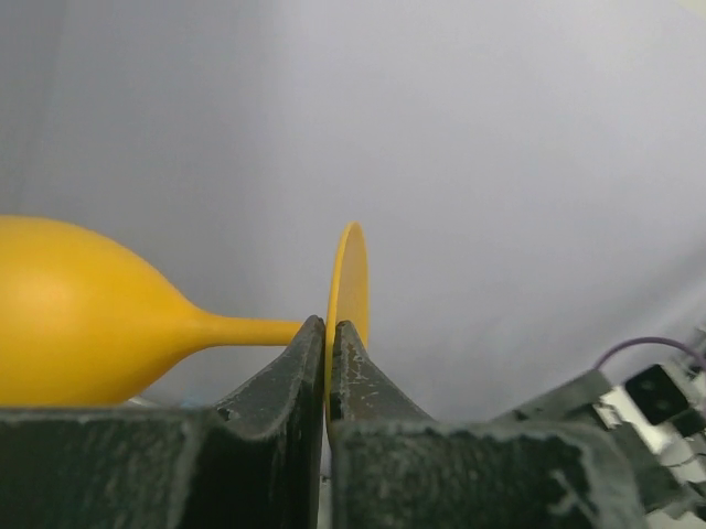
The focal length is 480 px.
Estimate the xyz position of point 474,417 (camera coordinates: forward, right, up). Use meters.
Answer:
(0.814, 0.209, -0.262)

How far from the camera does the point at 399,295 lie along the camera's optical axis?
2.397ft

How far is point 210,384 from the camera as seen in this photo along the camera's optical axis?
2.692ft

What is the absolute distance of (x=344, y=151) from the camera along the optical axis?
650 millimetres

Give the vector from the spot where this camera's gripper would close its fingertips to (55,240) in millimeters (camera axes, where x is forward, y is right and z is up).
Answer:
(4, -90, 26)

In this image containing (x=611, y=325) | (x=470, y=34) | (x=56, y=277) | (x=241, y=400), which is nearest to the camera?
(x=241, y=400)

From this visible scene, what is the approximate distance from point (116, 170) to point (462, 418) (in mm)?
678

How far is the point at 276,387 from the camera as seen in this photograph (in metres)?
0.089

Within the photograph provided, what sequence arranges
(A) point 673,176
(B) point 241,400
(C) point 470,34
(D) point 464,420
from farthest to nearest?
1. (D) point 464,420
2. (A) point 673,176
3. (C) point 470,34
4. (B) point 241,400

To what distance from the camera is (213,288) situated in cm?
74.6

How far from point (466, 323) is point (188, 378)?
479mm

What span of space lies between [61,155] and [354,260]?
67.8 cm

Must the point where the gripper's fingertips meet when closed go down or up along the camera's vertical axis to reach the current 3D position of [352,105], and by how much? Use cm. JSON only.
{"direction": "up", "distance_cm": 22.8}

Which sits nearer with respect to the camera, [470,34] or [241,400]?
[241,400]

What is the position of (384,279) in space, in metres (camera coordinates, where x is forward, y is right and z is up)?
(0.721, 0.047, -0.022)

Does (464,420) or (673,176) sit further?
(464,420)

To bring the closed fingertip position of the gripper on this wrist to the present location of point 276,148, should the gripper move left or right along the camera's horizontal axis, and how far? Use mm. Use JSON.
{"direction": "left", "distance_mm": 99}

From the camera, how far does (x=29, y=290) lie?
5.44 inches

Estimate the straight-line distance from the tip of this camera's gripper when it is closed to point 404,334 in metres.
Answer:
0.621

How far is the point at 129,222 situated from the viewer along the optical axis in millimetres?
710

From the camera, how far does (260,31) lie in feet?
1.962

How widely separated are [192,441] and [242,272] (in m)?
0.716

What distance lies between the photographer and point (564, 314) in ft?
2.386

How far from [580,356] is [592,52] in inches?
17.61

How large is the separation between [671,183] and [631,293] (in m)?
0.168

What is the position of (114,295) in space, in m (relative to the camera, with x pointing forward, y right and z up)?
(0.149, -0.075, -0.010)

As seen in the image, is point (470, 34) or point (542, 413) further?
point (470, 34)
